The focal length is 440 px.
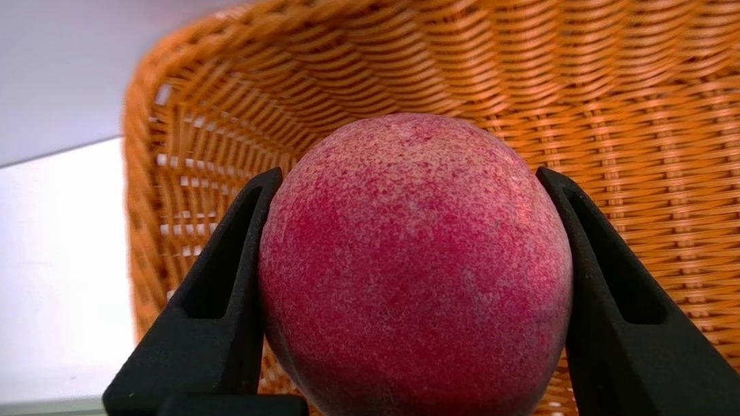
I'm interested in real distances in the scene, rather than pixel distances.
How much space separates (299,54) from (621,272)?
0.439 feet

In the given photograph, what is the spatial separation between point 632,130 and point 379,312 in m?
0.173

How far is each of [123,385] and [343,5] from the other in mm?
128

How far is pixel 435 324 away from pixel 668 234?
165 millimetres

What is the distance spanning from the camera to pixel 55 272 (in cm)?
29.4

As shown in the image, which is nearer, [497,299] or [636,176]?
[497,299]

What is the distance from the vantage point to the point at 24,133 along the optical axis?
256 mm

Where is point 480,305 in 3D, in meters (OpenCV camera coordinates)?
(0.018, 0.016, 0.073)

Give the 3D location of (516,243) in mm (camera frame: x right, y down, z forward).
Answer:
(26, 6, 77)

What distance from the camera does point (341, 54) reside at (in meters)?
0.168

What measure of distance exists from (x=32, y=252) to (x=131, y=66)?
188 millimetres

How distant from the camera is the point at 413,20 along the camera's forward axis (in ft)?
0.500

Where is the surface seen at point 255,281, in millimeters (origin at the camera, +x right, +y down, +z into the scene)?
(-23, 15, 88)

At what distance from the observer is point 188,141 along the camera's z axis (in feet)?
0.589

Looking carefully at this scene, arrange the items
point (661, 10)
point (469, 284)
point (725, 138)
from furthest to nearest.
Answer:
point (725, 138) → point (661, 10) → point (469, 284)

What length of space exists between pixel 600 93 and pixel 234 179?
168 mm

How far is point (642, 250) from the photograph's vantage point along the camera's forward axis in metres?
0.190

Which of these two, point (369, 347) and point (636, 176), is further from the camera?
point (636, 176)

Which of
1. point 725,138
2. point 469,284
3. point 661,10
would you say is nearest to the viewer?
point 469,284

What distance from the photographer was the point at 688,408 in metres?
0.061

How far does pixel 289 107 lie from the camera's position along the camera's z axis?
199mm

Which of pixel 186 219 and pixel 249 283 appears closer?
pixel 249 283

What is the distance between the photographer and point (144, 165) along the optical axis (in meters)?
0.167
